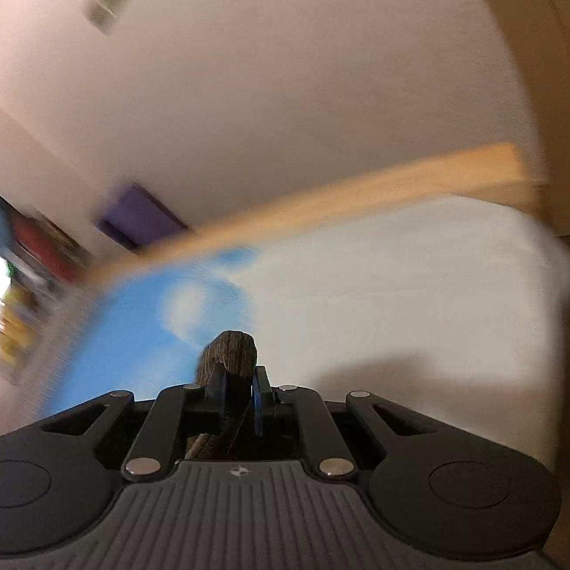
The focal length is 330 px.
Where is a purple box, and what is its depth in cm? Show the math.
Position in the image: (138, 215)
Edges: (122, 246), (160, 200)
Size in the image = sqrt((160 - 122)^2 + (246 - 200)^2) = 60 px
True size ≈ 23.8 cm
Distance from the camera = focal length * true size / size in the image = 330 * 23.8 / 60 = 130.9 cm
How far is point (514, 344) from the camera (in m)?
0.20
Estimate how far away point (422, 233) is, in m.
0.33
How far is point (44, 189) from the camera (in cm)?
122.7
